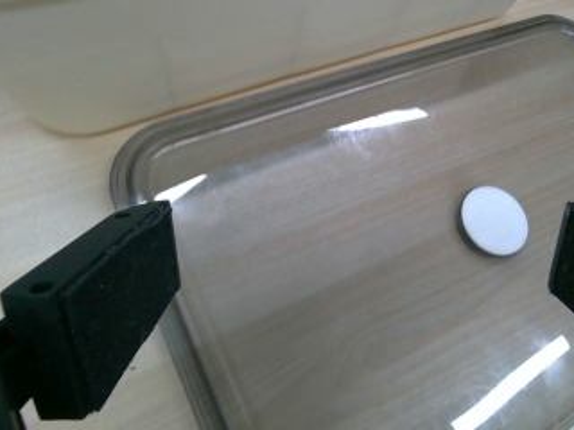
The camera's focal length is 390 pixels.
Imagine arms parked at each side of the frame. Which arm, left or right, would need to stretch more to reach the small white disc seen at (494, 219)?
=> Left
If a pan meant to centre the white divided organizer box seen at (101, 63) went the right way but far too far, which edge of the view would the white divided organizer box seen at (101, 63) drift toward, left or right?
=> Right
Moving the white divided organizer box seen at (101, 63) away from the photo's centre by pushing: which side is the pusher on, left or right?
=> Right
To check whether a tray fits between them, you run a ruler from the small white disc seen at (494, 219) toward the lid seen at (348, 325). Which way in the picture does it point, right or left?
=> Left
